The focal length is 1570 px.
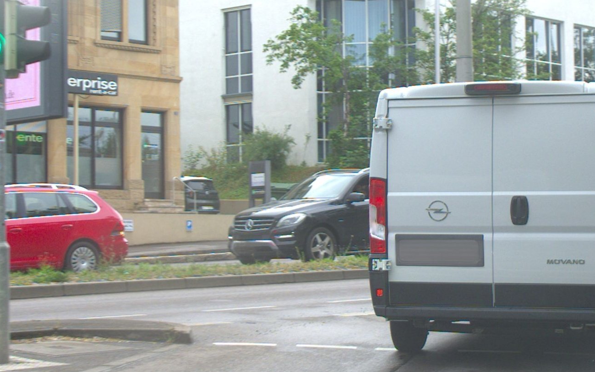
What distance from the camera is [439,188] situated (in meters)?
11.9

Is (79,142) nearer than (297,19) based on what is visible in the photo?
Yes

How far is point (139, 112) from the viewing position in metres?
46.5

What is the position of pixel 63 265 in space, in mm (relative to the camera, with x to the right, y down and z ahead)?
(-3260, 1094, 21755)

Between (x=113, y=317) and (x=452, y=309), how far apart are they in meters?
5.34

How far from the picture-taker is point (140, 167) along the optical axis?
152 ft

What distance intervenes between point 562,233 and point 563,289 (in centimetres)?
41

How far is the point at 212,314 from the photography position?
16319 millimetres

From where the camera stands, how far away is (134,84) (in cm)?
4631

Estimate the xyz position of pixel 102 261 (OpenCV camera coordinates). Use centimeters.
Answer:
(-295, 114, 2372)

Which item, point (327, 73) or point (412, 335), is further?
point (327, 73)

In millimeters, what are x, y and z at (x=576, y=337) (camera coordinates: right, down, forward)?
(2188, 1177, 12385)

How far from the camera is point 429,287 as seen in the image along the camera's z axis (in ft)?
39.0

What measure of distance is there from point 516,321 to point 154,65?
118 ft

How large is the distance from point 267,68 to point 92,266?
114 ft

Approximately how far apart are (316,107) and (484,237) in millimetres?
44826

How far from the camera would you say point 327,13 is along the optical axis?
53316 mm

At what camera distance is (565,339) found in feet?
40.4

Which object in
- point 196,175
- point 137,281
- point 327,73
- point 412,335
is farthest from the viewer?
point 327,73

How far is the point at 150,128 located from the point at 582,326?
1415 inches

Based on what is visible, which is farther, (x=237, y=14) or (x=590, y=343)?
(x=237, y=14)

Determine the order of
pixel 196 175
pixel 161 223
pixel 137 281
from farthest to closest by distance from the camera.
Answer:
1. pixel 196 175
2. pixel 161 223
3. pixel 137 281

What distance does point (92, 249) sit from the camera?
2367cm
